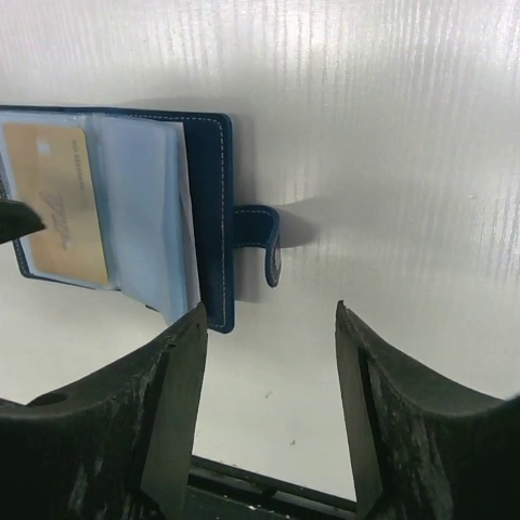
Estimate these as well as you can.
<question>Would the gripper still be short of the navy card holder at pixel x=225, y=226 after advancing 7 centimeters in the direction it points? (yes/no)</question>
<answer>No</answer>
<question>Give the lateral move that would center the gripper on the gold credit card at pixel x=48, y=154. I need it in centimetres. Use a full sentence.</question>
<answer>With respect to the gripper tips, the lateral displacement of the gold credit card at pixel x=48, y=154 is 12 centimeters left.</answer>
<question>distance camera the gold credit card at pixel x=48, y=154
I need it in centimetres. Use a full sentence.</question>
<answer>Looking through the camera, the gold credit card at pixel x=48, y=154 is about 22 centimeters away.</answer>
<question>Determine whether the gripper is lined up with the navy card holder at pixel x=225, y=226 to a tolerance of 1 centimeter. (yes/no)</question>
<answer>No</answer>
